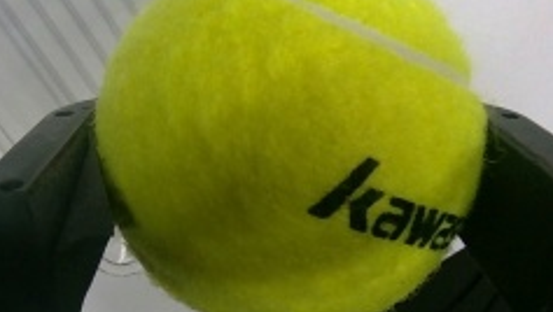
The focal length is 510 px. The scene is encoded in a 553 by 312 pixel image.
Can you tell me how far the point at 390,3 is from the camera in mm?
66

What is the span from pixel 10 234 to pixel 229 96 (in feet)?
0.123

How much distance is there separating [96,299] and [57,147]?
0.552 ft

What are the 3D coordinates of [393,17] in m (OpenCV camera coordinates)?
(0.015, -0.017, 0.064)

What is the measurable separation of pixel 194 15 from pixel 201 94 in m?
0.011

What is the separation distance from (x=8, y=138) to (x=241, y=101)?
17.4 cm

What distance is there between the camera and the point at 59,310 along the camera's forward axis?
0.077 metres

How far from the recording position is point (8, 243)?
2.74 inches

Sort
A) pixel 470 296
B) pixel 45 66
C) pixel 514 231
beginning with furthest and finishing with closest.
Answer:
pixel 470 296 > pixel 45 66 > pixel 514 231

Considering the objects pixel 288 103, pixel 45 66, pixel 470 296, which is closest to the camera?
pixel 288 103

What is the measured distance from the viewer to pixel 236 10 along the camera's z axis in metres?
0.062

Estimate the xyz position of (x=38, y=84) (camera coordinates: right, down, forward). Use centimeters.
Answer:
(-9.4, -2.8, 19.7)

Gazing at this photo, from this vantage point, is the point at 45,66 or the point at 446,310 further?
the point at 446,310

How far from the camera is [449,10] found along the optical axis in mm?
235

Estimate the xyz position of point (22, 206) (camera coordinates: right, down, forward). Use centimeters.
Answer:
(-3.5, 0.7, 6.8)

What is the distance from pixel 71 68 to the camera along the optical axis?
0.198 metres

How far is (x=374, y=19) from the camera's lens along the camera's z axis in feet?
0.207

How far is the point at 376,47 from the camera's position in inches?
2.41

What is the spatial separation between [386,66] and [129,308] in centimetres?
20.8

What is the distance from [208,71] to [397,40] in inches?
0.92

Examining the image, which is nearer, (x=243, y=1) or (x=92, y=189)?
(x=243, y=1)

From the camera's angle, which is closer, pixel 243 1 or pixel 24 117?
pixel 243 1

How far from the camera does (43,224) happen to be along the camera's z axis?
0.072 m
